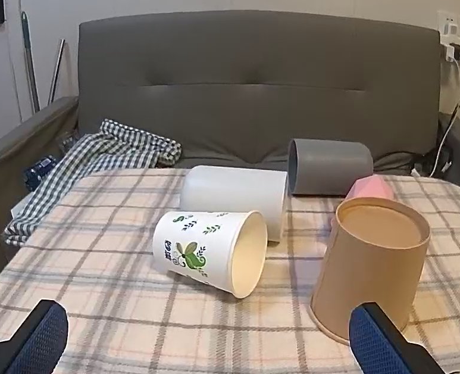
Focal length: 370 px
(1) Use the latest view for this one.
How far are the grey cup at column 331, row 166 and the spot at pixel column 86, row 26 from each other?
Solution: approx. 97.8 centimetres
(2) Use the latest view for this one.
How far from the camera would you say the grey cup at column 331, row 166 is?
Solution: approx. 43.2 centimetres
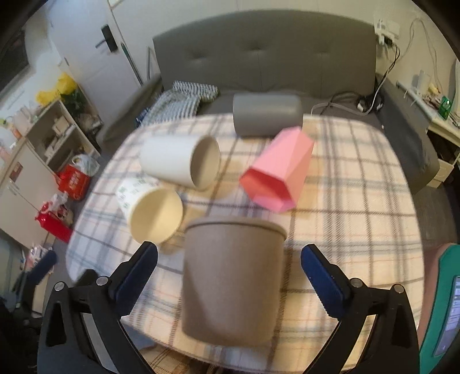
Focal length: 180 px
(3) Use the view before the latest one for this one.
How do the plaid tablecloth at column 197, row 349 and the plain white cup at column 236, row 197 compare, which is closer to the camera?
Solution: the plaid tablecloth
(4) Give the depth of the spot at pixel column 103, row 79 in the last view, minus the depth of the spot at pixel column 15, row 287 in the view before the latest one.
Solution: 70.7 centimetres
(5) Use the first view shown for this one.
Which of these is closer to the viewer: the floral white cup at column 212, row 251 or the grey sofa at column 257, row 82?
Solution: the floral white cup
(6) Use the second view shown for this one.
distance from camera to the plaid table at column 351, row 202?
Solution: approx. 18.6 centimetres
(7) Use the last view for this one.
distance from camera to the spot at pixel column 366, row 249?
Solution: approx. 14.9 centimetres
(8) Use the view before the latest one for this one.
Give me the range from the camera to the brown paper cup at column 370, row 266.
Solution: approx. 22.2 centimetres
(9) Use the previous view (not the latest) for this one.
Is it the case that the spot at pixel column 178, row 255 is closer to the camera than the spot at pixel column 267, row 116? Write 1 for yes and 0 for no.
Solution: 1
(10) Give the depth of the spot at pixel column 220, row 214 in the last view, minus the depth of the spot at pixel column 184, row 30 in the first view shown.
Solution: -80.1 centimetres
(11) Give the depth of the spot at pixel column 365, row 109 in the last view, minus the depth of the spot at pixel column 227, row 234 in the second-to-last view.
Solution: 29.2 centimetres
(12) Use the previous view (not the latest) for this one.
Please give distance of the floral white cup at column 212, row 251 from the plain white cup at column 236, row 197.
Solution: approx. 8.2 centimetres
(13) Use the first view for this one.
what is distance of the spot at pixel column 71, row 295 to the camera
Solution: approx. 28.7 centimetres
